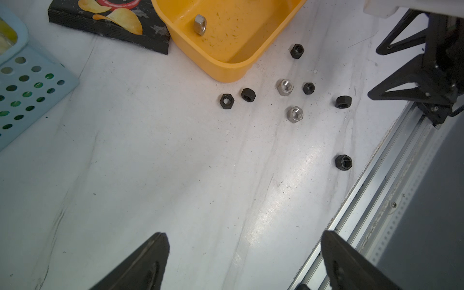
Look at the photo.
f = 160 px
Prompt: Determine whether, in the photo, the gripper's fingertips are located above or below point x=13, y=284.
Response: Above.

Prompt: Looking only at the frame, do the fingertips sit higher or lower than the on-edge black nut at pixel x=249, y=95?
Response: Lower.

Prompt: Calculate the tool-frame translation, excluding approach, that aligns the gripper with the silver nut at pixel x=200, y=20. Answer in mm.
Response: Left by 58 mm and up by 135 mm.

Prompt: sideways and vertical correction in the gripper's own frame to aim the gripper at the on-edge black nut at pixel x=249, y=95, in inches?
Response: Right by 0.7 in and up by 1.5 in.

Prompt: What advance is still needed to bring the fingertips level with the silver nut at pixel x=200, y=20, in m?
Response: 0.244 m.

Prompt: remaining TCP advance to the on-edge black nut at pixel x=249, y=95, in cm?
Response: 20.3 cm.

